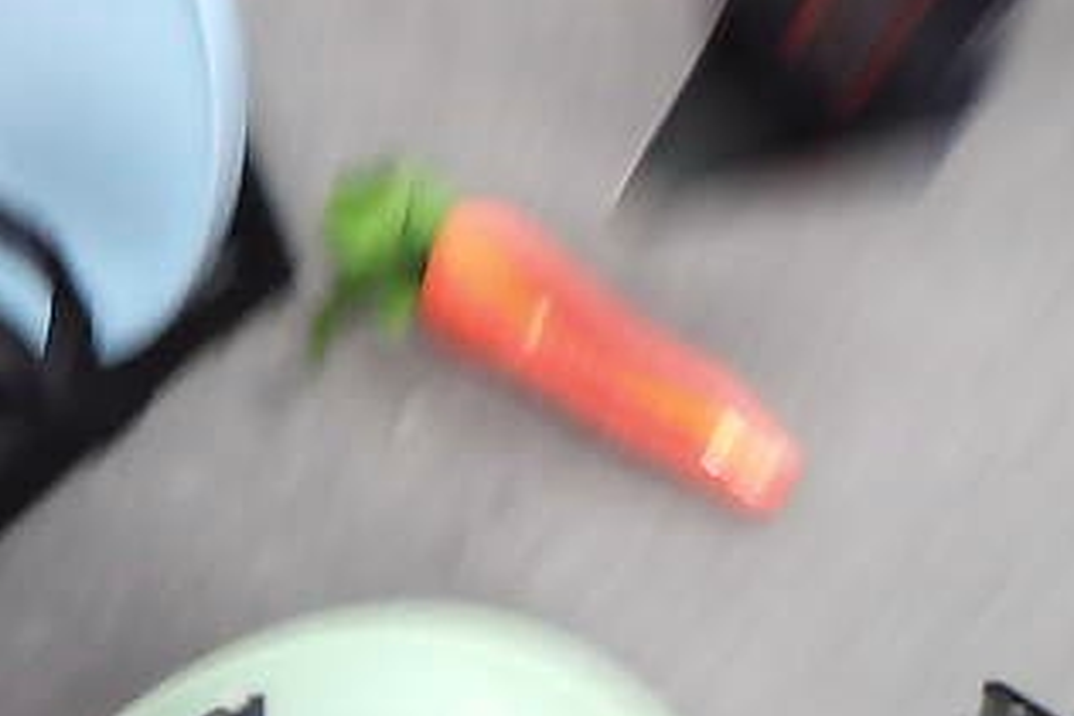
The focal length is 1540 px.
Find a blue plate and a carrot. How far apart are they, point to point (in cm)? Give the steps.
Blue plate: pixel (32, 25), depth ≈ 49.6 cm
Carrot: pixel (465, 271), depth ≈ 48.6 cm
Offset across the image ≈ 16.0 cm
Depth offset = 49.6 - 48.6 = 1.0 cm
Distance = √(offset across the image² + depth offset²) = √(16.0² + 1.0²) = 16.0 cm
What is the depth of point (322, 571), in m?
0.472
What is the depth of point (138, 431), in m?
0.512
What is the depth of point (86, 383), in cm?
49.1
